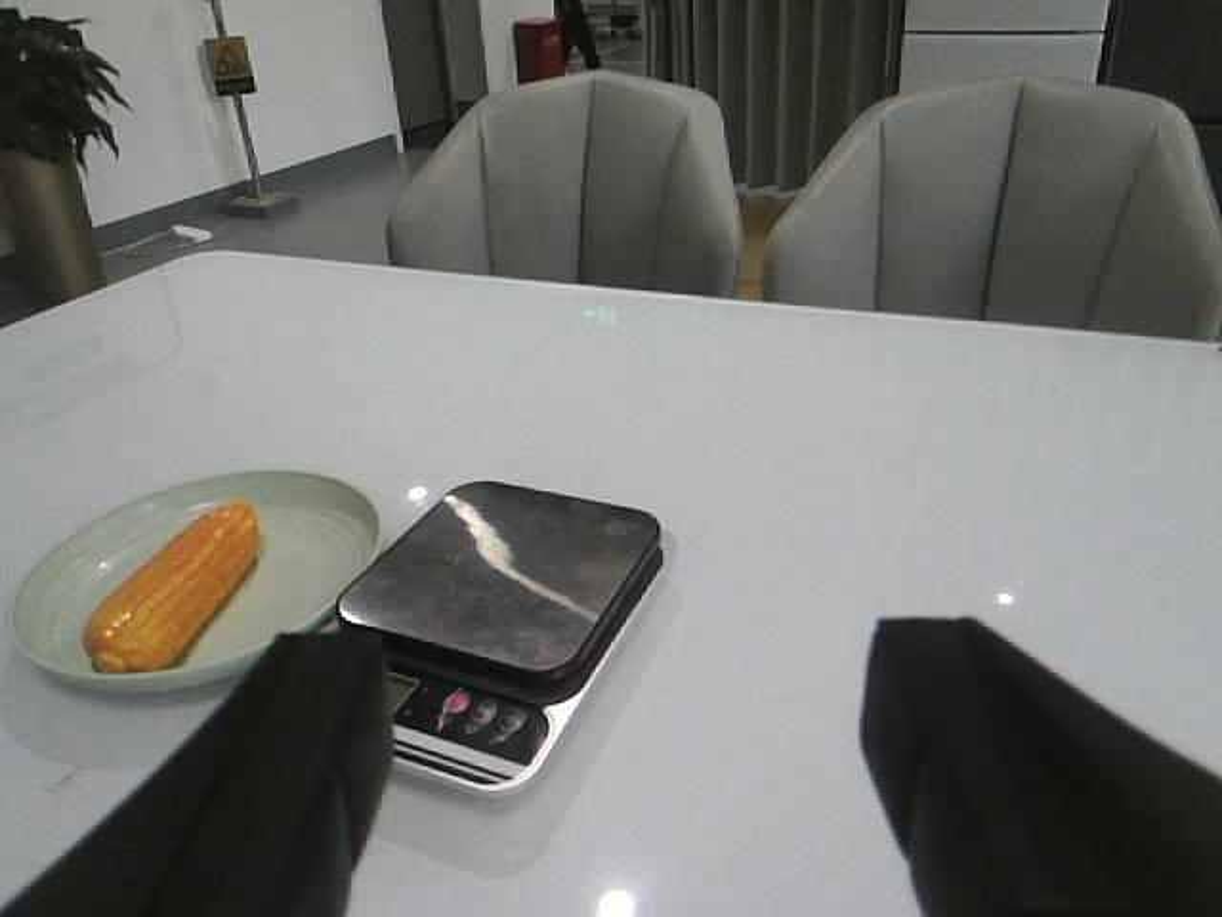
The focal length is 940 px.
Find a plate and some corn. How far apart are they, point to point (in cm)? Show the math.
Plate: at (316, 524), depth ≈ 60.1 cm
Corn: at (159, 610), depth ≈ 48.0 cm
Gap in the image plane ≈ 5.3 cm
Depth gap = 60.1 - 48.0 = 12.1 cm
Total distance = sqrt(gap in the image plane^2 + depth gap^2) = sqrt(5.3^2 + 12.1^2) = 13.2 cm
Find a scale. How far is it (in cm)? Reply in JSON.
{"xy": [503, 600], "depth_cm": 47.3}
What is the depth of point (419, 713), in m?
0.427
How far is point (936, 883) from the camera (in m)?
0.085
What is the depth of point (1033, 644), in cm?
48.9
